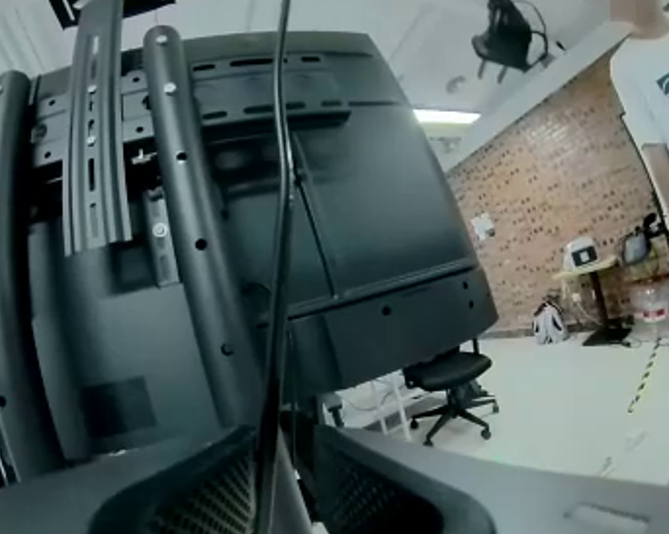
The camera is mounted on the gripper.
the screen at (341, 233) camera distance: 41.7 cm
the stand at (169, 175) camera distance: 23.5 cm
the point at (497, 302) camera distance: 381.5 cm
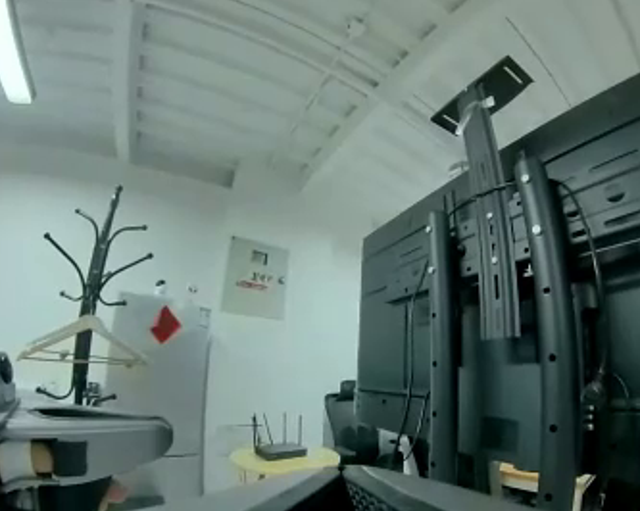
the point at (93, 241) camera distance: 184.7 cm
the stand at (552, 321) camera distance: 29.6 cm
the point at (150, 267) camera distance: 195.9 cm
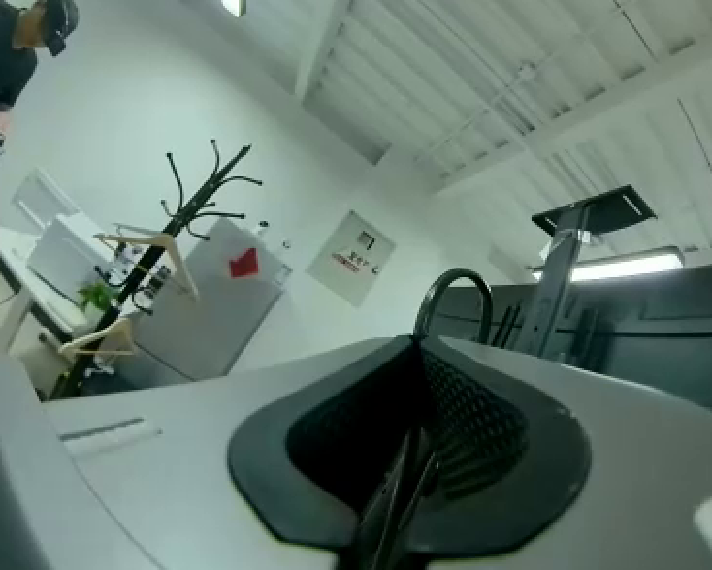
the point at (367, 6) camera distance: 123.1 cm
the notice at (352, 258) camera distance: 223.3 cm
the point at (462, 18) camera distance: 99.8 cm
